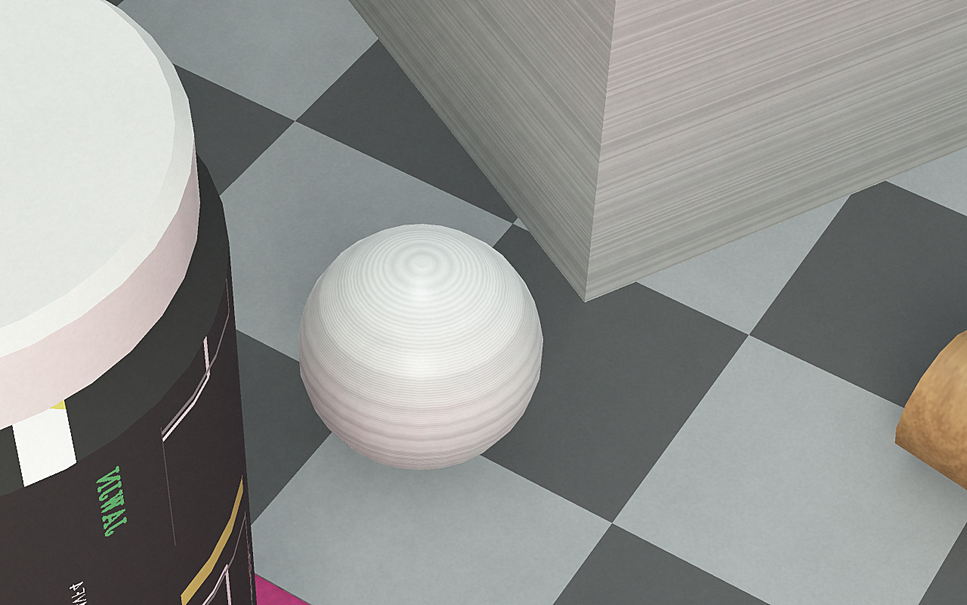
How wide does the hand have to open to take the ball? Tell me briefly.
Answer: It measures about 4.2 centimeters.
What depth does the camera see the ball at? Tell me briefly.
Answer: Roughly 35.9 centimeters.
